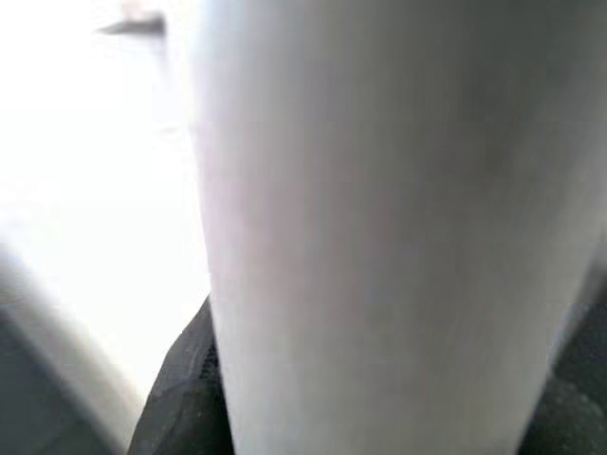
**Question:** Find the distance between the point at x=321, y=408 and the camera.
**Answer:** Roughly 0.058m

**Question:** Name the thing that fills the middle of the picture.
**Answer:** a blurry, smooth grey object

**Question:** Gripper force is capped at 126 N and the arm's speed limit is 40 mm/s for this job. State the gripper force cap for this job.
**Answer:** 126 N

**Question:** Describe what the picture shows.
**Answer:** A blurry close-up of a smooth grey object that narrows towards the bottom, with dark shapes on both sides of its lower end and a very bright area to the left.

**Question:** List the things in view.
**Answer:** A large grey object, dark textured shapes at the bottom, and a bright white area with a dark patch below it on the left.

